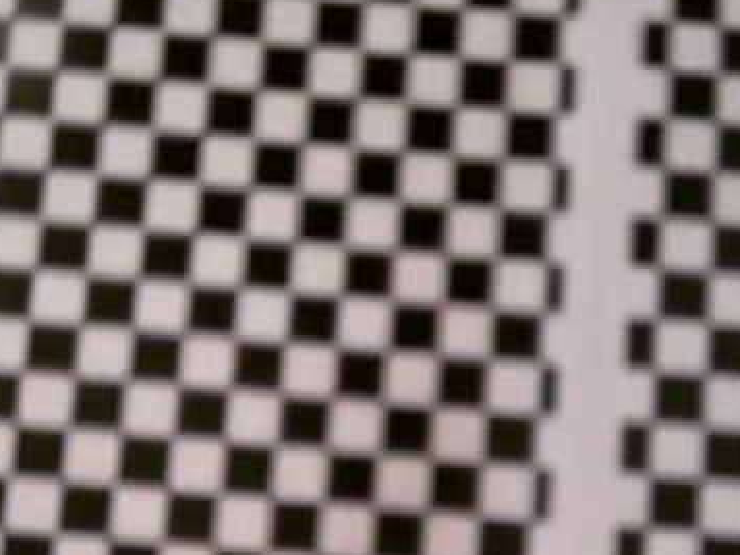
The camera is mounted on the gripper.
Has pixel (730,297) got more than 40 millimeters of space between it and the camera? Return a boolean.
true

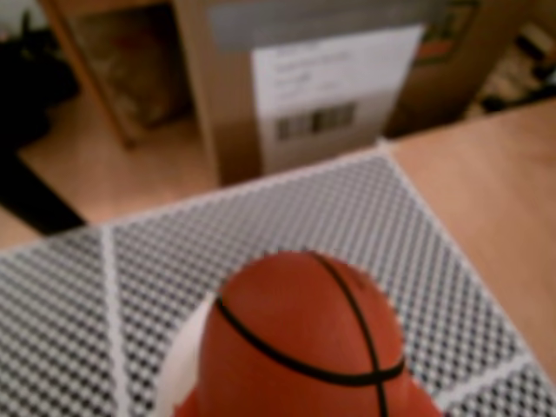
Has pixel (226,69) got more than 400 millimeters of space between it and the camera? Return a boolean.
false

